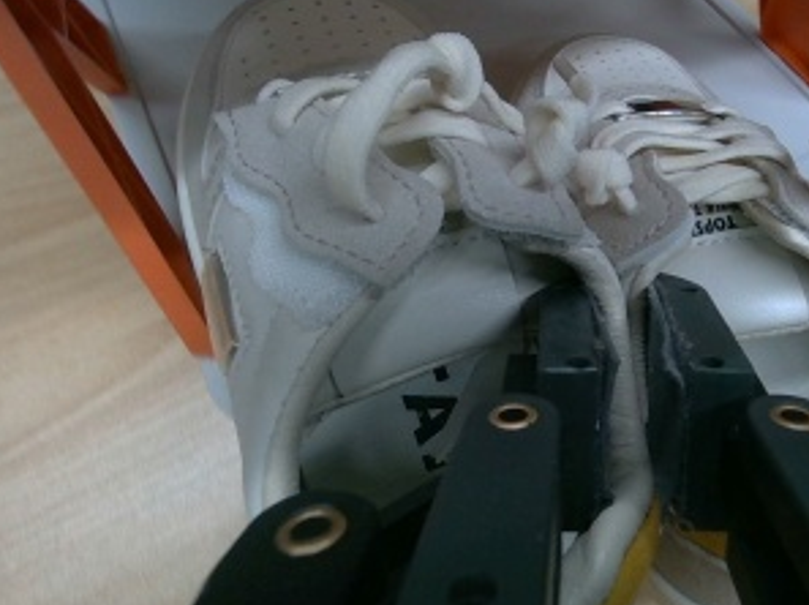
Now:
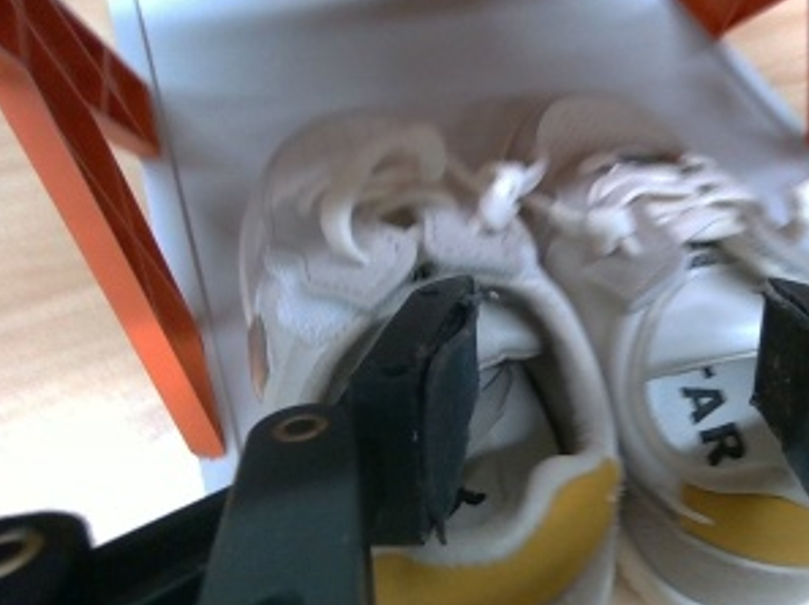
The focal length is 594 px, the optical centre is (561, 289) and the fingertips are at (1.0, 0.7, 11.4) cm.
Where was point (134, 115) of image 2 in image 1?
[97, 50]
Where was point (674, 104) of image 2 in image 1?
[631, 12]
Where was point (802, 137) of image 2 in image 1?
[756, 34]
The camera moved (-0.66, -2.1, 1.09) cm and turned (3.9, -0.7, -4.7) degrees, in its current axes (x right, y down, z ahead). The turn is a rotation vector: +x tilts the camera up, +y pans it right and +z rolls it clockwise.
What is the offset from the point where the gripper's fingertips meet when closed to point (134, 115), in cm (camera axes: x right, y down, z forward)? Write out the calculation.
Same point in image 1: (97, 50)
Lens distortion: small
Corrected for the turn = (97, 50) rotated by (-3.9, 0.7, 4.7) degrees = (139, 62)
Parallax in y = 62 − 115 = -53 px
Pixels from centre = 62 − 289 = -227 px
Depth = (focal length × move down − pixels from centre × move ahead) / parallax = (594 × (-2.1) − (-227) × 1.09) / (-53) = (-1247.4 − (-247.43)) / (-53) = -999.97 / (-53) = 18.9 cm
Right of the camera ≈ -13.8 cm
Down from the camera ≈ -5.6 cm
Offset = (right, down, depth) − fingertips = (-13.8, -5.6, 18.9) − (1.0, 0.7, 11.4) = (-14.8, -6.3, 7.5) cm
Between the fingers? no
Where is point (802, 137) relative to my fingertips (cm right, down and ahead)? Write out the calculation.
Same point in image 1: (756, 34)
Lens distortion: small
Corrected for the turn = (756, 34) rotated by (-3.9, 0.7, 4.7) degrees = (777, 96)
Parallax in y = 96 − 137 = -41 px
Pixels from centre = 96 − 289 = -193 px
Depth = (focal length × move down − pixels from centre × move ahead) / parallax = (594 × (-2.1) − (-193) × 1.09) / (-41) = (-1247.4 − (-210.37)) / (-41) = -1037.03 / (-41) = 25.3 cm
Right of the camera = (x − centre x) × depth / focal length = (802 − 561) × 25.3 / 594 = 10.3 cm
Down from the camera = (y − centre y) × depth / focal length = (137 − 289) × 25.3 / 594 = -6.5 cm
Offset = (right, down, depth) − fingertips = (10.3, -6.5, 25.3) − (1.0, 0.7, 11.4) = (9.3, -7.2, 13.9) cm
Between the fingers? no
